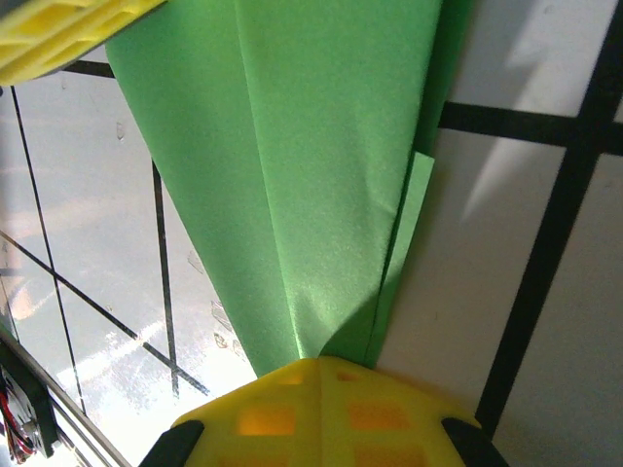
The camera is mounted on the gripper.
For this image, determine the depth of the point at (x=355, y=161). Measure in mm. 67 mm
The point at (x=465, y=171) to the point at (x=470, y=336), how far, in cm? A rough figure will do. 3 cm
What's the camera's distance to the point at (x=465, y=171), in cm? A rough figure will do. 6 cm
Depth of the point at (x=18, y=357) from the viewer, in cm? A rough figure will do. 30 cm
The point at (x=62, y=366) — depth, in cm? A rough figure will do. 23 cm
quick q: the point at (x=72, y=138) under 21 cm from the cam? Yep
